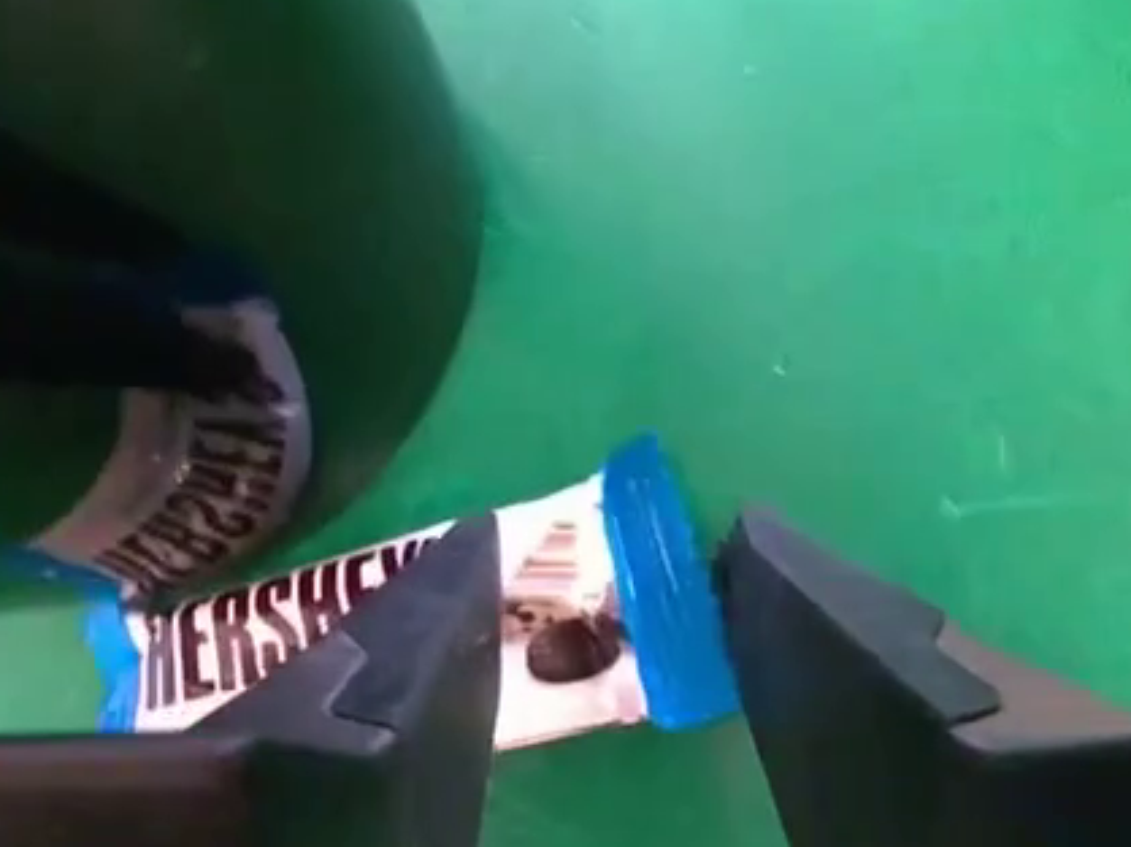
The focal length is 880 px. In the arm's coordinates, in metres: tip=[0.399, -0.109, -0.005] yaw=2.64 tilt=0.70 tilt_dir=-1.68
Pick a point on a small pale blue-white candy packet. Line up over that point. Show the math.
Small pale blue-white candy packet: at (610, 610)
Where the gripper would land: (625, 546)
Offset right in the picture ≈ -0.001 m
Offset up in the picture ≈ -0.008 m
Picture right, in the arm's axes = (cos(yaw), sin(yaw)) = (cos(2.64), sin(2.64)) = (-0.877, 0.481)
Picture up, in the arm's axes = (-sin(yaw), cos(yaw)) = (-0.481, -0.877)
Move = offset right × picture right + offset up × picture up = -0.001 × (-0.877, 0.481) + (-0.008) × (-0.481, -0.877) = (0.005, 0.007) m
Target = tip + move = (0.399, -0.109) + (0.005, 0.007) = (0.404, -0.102) m
Length of the move = √(0.005² + 0.007²) = 0.009 m
Lined up already (within 0.02 m)? 0.009 < 0.02, so yes
